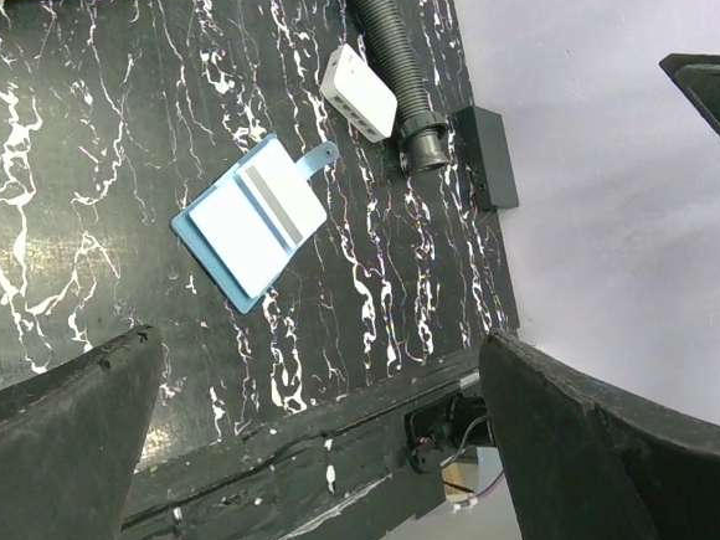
Looking through the camera, pixel (116, 50) is about 0.421 m away.
The distance between the lens and pixel (672, 392) is 0.786 m.
The depth of pixel (474, 287) is 0.803 m.
